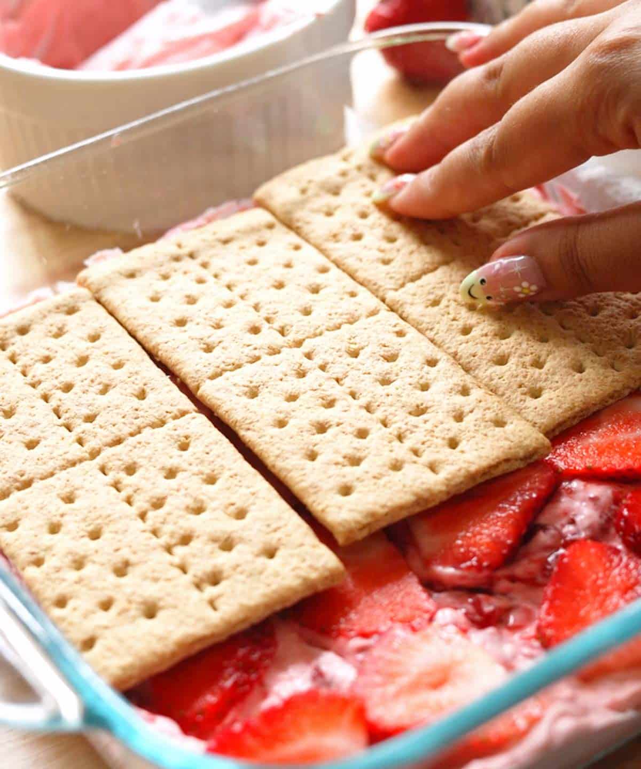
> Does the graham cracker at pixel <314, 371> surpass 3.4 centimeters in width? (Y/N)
Y
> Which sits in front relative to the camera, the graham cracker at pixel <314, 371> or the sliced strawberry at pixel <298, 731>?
The sliced strawberry
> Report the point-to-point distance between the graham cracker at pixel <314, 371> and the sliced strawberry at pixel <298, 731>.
10.1 centimeters
